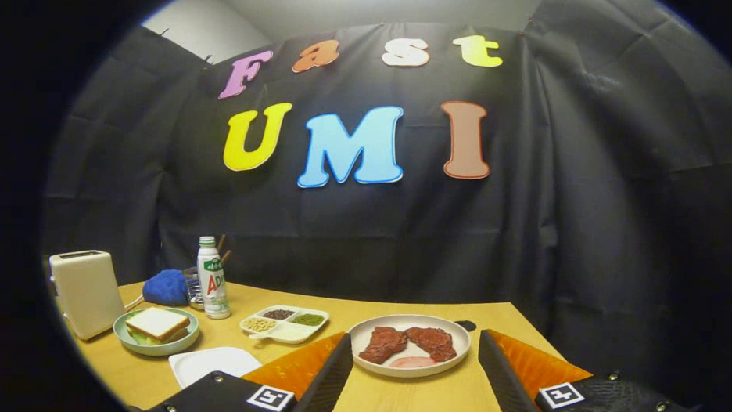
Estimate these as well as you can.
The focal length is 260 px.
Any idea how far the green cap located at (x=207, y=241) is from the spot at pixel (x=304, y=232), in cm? 37.5 centimeters
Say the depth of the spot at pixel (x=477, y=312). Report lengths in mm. 490 millimeters
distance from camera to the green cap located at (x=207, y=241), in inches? 18.9 inches
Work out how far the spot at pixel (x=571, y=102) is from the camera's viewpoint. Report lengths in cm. 61.5 centimeters
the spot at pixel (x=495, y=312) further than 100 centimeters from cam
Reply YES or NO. NO
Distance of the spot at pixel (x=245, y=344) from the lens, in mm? 357 millimeters
